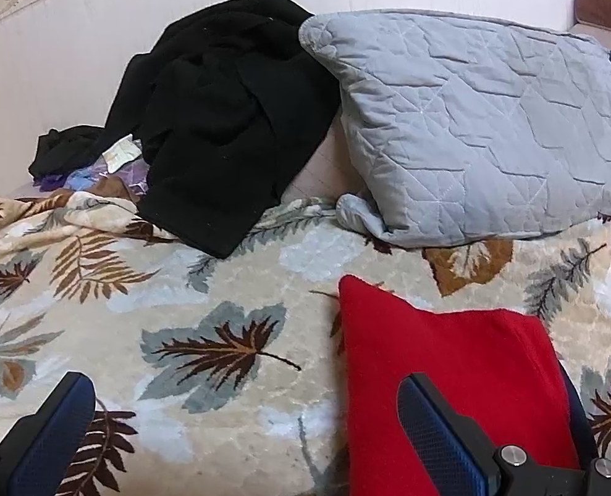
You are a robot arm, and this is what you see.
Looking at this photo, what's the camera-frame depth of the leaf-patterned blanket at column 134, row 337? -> 36 cm.
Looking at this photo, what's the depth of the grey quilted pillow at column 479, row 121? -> 45 cm.
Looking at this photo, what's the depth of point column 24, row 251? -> 48 cm.
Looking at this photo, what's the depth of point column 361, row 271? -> 44 cm.
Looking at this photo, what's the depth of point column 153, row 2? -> 68 cm.
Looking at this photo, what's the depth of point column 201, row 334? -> 37 cm.
